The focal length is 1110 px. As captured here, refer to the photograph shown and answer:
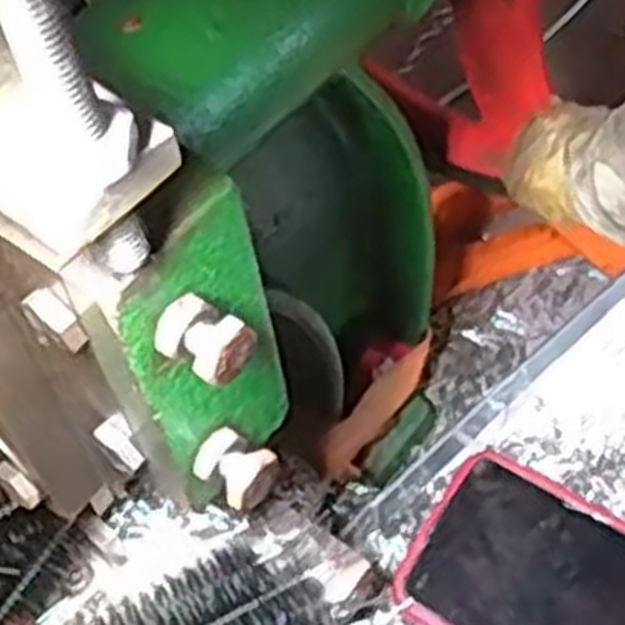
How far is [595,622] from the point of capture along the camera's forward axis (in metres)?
0.412

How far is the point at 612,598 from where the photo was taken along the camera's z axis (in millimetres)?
418

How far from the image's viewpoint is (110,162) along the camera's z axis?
0.619ft

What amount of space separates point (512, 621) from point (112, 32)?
0.258 metres

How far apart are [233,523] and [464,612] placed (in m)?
0.092

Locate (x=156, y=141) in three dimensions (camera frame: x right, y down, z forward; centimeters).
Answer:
(-2.7, -3.0, 19.6)

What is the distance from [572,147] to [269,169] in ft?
0.352

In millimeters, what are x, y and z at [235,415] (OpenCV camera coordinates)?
(-19, 26, 285)

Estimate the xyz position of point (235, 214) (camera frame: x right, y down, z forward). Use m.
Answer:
(-0.016, -0.021, 0.237)

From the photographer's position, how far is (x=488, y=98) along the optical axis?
395 mm

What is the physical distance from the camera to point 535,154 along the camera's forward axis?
15.54 inches

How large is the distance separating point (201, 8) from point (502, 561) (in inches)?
9.61

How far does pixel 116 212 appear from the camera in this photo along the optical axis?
195mm

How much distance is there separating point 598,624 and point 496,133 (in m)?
0.185

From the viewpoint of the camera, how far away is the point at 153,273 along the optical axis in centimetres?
22.5

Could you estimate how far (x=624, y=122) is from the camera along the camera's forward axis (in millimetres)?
356

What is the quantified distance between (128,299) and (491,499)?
0.818 ft

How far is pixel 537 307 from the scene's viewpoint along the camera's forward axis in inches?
20.71

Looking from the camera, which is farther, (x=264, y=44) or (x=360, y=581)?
(x=360, y=581)

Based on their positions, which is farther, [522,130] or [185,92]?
[522,130]
